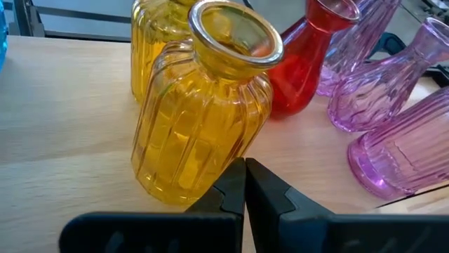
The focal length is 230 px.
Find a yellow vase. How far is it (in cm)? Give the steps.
Pixel: (200, 120)
Opposite edges: (151, 69), (254, 138)
Span in pixels = sqrt((254 - 151)**2 + (138 - 69)**2) = 124 px
True span ~ 5.7 cm
Depth = focal length * true span / span in pixels = 230 * 5.7 / 124 = 10.6 cm
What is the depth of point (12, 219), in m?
0.117
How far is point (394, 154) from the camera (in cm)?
18.9
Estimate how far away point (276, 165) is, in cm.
19.2
